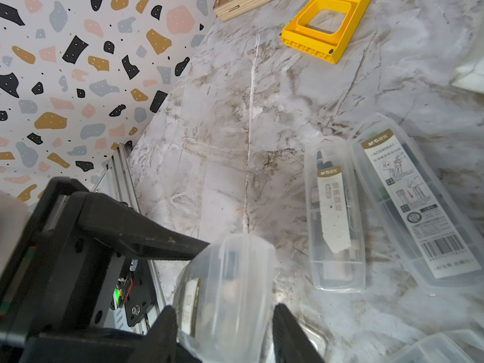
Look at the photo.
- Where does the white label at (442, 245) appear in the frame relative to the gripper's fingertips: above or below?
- Above
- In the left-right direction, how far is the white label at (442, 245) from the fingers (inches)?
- Right by 5.9 in
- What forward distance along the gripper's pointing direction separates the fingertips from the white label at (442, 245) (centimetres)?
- About 6.4 cm
